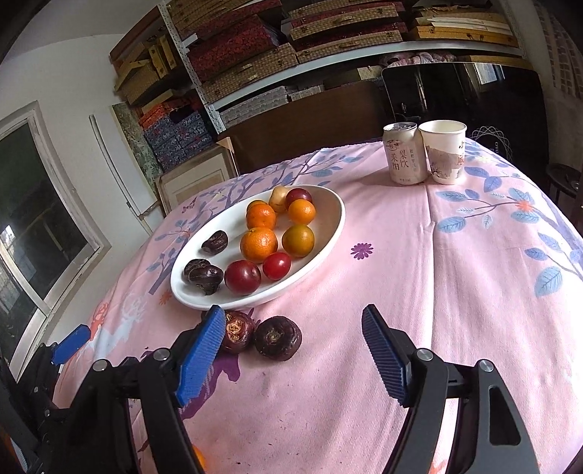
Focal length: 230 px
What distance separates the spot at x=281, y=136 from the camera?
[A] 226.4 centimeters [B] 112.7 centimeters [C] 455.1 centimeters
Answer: B
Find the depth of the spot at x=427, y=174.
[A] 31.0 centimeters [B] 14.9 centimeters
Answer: A
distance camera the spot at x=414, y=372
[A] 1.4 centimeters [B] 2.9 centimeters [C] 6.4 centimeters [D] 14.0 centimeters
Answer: C
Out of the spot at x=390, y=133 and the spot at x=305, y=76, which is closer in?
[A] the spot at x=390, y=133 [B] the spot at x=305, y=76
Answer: A
